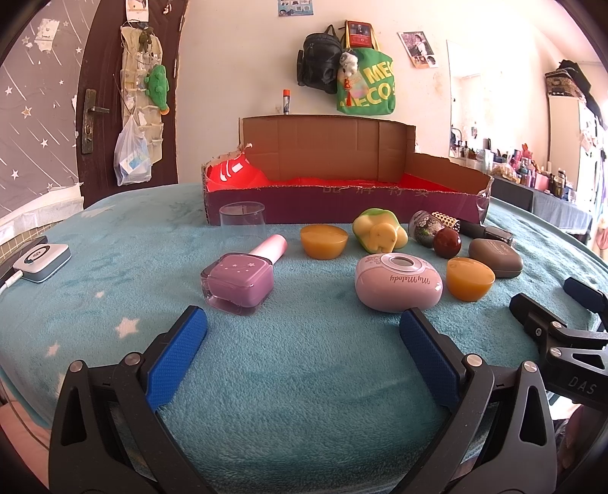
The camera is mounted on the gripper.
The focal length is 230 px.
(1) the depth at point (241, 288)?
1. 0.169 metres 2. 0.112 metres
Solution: 2
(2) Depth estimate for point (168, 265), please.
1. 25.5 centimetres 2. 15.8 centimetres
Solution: 2
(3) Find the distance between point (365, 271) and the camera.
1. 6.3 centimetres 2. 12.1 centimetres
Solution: 2
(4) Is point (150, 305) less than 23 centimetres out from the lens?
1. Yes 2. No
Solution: 1
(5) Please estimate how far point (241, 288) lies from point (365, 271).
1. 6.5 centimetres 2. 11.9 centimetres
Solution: 1
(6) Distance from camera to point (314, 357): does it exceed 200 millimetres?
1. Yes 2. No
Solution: 2
